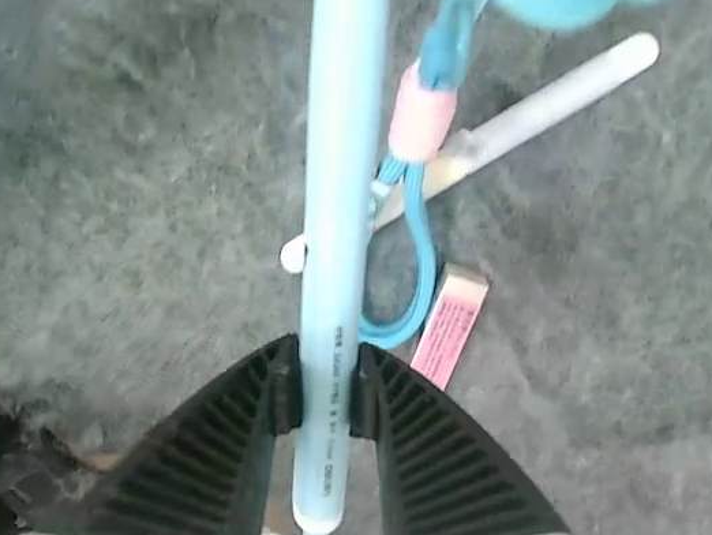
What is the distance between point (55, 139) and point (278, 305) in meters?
0.097

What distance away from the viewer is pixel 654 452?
0.260 meters

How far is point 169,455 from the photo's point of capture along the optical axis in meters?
0.094

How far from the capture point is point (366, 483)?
26.5 centimetres

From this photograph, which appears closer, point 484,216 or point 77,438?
point 484,216

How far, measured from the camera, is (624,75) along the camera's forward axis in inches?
7.86

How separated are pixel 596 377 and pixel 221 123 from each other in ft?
0.574

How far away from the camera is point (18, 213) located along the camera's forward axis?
224 mm

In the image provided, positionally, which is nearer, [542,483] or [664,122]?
[664,122]

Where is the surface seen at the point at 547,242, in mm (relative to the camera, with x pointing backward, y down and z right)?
(-227, -9, 71)

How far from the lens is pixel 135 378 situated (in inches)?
9.84

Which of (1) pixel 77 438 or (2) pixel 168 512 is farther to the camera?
(1) pixel 77 438

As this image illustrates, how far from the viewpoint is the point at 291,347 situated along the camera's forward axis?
12.6cm

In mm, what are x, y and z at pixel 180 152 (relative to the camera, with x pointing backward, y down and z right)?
(-216, -40, -61)

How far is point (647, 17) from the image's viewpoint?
0.653ft

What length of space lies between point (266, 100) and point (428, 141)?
70mm

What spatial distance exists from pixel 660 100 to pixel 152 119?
0.174 metres

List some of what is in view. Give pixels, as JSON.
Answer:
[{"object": "long pale blue plastic pen", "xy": [337, 180]}]
